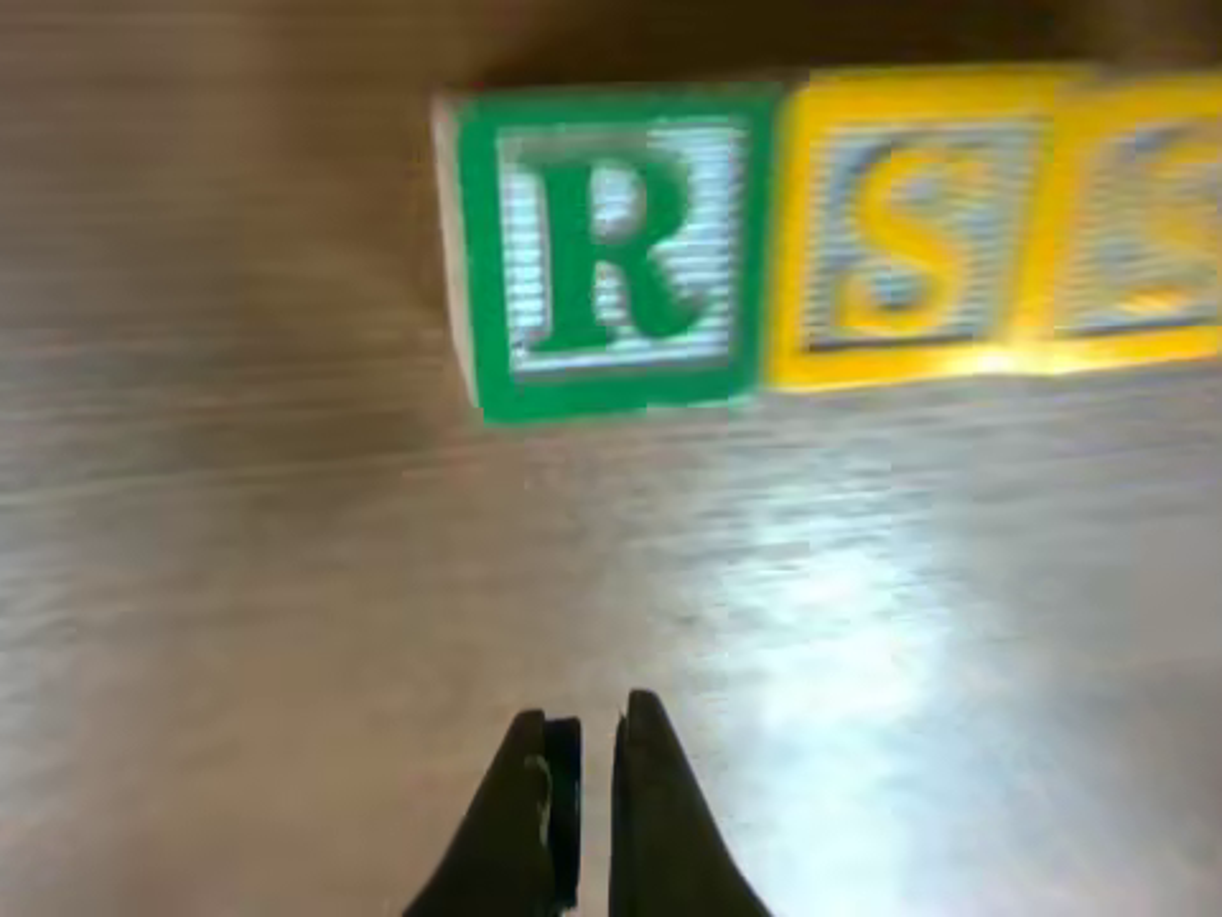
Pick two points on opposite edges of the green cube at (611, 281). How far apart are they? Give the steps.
Physical size ≈ 3.2 cm
Edges: (607, 93), (615, 411)
Size in the image = √((615 − 607)² + (411 − 93)²) = 318 px
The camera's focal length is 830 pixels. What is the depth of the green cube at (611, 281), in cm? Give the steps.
Distance from the camera = focal length × physical size ÷ size in the image = 830 × 3.2 ÷ 318 = 8.4 cm
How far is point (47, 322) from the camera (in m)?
0.103
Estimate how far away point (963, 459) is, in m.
0.139
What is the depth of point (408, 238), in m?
0.108
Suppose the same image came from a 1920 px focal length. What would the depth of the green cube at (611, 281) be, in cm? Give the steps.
Distance from the camera = focal length × physical size ÷ size in the image = 1920 × 3.2 ÷ 318 = 19.3 cm
